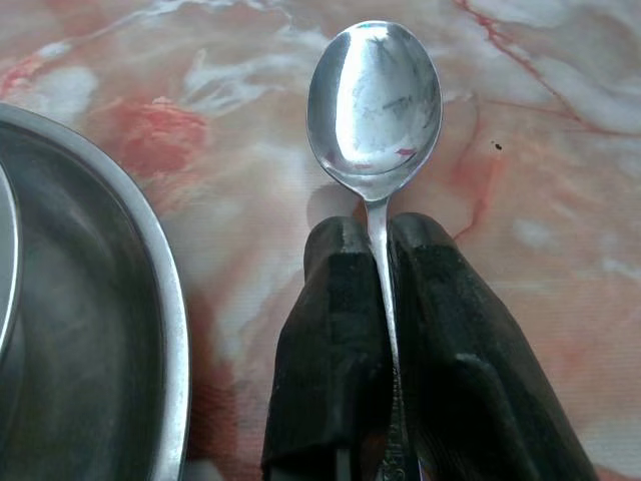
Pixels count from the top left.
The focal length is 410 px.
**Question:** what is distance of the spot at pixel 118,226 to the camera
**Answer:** 4.3 inches

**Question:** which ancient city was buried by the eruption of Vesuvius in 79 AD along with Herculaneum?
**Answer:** Pompeii

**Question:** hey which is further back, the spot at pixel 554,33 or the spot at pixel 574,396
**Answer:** the spot at pixel 554,33

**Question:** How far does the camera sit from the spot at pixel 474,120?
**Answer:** 6.7 inches

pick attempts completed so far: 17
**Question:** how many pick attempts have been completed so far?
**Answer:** 17 pick attempts have been completed so far.

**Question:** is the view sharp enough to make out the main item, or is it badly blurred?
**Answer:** sharp enough, only slightly soft

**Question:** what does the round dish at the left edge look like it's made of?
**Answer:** shiny metal, probably stainless steel

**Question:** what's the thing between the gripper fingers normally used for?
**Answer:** It's normally used for eating, stirring or scooping food.

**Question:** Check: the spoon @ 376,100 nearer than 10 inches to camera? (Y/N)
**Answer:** Y

